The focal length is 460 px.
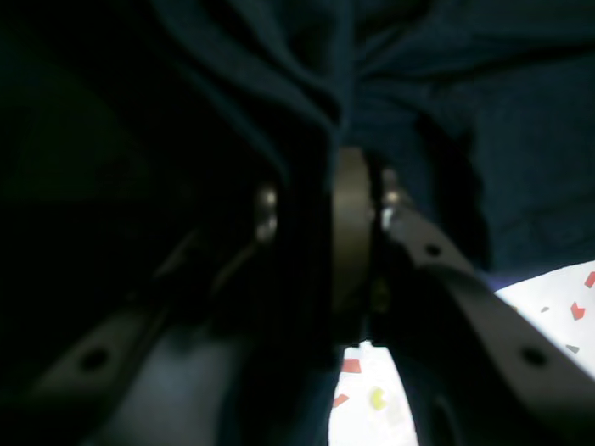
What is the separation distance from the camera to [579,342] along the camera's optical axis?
0.247 m

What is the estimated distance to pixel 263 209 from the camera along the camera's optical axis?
0.315 ft

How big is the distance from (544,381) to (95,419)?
0.054m

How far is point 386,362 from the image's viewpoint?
0.212m

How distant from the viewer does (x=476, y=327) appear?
0.212 feet

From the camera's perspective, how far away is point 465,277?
0.254ft

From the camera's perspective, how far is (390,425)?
220 millimetres

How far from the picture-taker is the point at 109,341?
0.068m

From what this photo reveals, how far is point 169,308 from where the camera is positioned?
0.075 metres

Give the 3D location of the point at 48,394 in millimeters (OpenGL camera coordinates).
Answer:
(-30, -21, -59)

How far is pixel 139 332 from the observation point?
0.228 ft

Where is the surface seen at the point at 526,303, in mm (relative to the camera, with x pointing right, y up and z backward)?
(117, -41, -231)

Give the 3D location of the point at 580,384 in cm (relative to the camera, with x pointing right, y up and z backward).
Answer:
(3.6, -2.0, -5.7)
